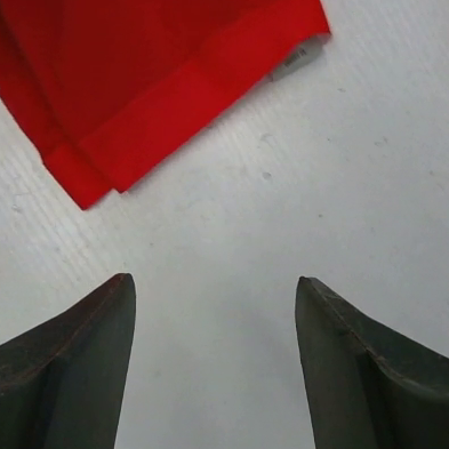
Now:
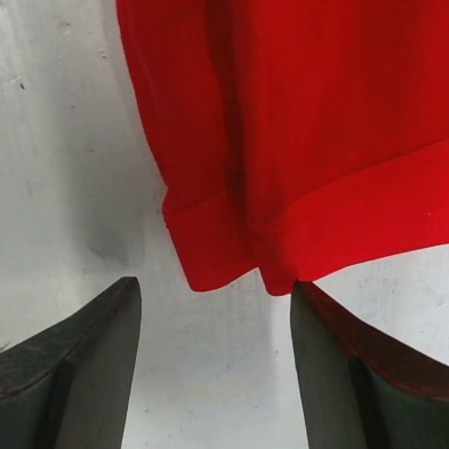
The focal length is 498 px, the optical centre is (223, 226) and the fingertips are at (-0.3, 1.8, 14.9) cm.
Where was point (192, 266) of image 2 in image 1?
[74, 193]
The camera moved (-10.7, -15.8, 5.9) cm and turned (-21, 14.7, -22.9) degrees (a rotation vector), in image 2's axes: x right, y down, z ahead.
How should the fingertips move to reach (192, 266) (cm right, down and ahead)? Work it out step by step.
Same point in image 1: (74, 193)
Lens distortion: small
Without the rotation = (74, 193) rotated by (21, -14.7, 22.9) degrees = (-35, -121)
Shift in y = -121 - 266 = -387 px
Pixels from centre = -121 - 226 = -347 px
Depth = (focal length * move down - pixels from centre * move ahead) / shift = (498 * (-15.8) - (-347) * 5.9) / (-387) = (-7868.4 - (-2047.3)) / (-387) = -5821.1 / (-387) = 15.0 cm
Right of the camera = (x - centre x) * depth / focal length = (192 - 223) * 15.0 / 498 = -0.9 cm
Down from the camera = (y - centre y) * depth / focal length = (266 - 226) * 15.0 / 498 = 1.2 cm
From the fingertips = (right, down, depth) - fingertips = (-0.9, 1.2, 15.0) - (-0.3, 1.8, 14.9) = (-0.6, -0.6, 0.1) cm
If I closed now, would that point be between the fingertips? maybe
